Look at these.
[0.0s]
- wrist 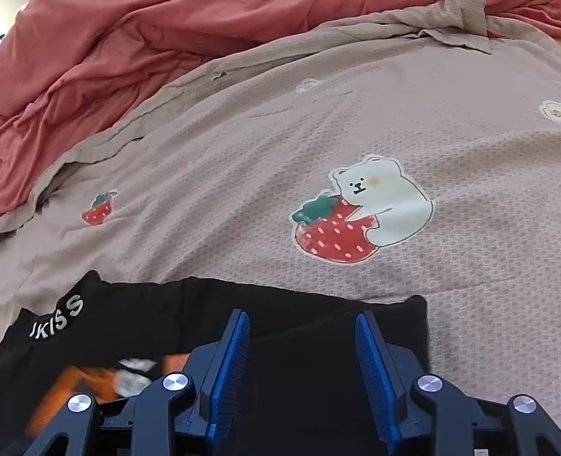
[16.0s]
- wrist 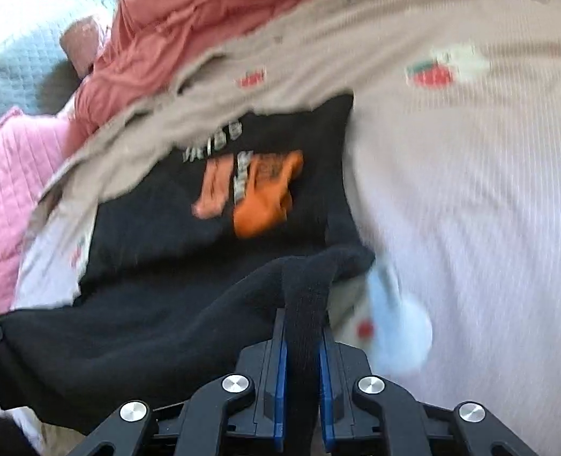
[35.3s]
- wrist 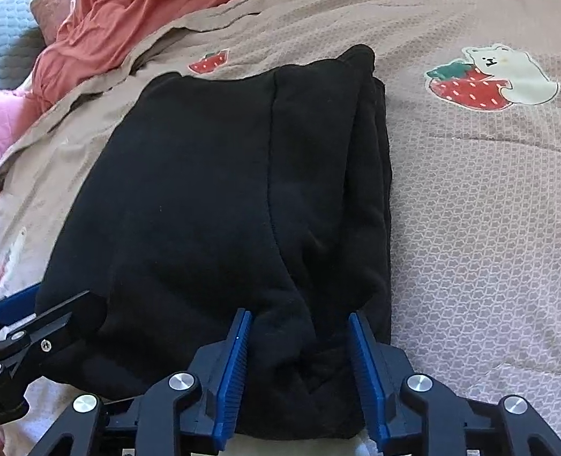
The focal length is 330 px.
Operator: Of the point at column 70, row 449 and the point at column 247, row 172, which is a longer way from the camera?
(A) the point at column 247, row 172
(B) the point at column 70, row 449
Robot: A
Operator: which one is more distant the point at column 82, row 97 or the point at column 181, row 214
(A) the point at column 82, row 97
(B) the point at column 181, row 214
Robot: A
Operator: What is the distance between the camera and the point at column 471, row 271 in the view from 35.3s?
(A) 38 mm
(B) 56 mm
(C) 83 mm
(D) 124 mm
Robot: D
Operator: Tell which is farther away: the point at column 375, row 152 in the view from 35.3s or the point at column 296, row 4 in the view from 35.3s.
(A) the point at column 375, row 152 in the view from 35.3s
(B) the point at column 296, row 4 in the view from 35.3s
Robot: B
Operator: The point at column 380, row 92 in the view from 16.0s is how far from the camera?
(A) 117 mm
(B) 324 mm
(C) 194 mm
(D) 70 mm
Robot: B
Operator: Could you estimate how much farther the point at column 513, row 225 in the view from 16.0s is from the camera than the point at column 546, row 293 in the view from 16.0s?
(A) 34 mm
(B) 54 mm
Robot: A
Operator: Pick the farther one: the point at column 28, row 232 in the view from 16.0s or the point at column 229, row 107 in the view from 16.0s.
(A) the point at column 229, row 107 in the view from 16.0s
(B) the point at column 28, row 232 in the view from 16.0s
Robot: B
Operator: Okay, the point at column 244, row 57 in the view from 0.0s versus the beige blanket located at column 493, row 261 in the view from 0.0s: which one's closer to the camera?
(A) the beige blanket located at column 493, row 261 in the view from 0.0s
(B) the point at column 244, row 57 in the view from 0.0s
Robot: A
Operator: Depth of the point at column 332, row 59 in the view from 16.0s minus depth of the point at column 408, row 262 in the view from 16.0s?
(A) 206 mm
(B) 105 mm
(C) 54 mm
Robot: A
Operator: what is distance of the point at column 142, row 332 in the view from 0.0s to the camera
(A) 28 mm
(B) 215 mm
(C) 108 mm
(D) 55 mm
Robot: B
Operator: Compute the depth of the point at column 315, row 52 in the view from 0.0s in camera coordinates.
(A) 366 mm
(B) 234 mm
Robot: A
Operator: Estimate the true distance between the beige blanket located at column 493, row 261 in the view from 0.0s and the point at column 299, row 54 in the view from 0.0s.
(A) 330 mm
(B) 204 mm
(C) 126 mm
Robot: A
